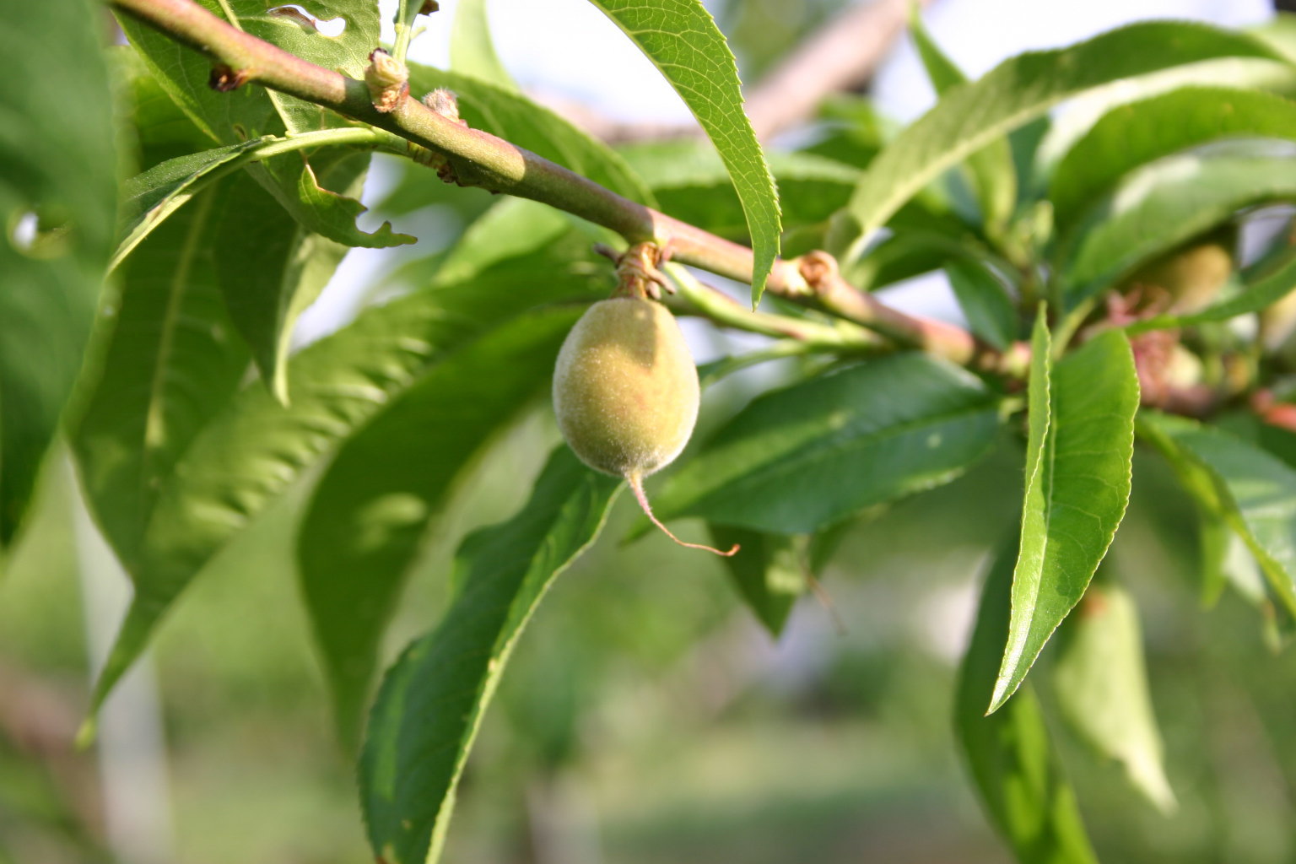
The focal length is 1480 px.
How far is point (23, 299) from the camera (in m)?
0.11
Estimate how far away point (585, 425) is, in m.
0.16
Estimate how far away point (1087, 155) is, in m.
0.23
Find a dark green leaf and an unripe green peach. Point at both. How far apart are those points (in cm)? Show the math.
Dark green leaf: at (312, 426), depth ≈ 20.6 cm
Unripe green peach: at (626, 392), depth ≈ 15.8 cm
Difference across the image ≈ 4.4 cm
Depth difference = 20.6 − 15.8 = 4.8 cm
Straight-line distance = √(difference across the image² + depth difference²) = √(4.4² + 4.8²) = 6.5 cm
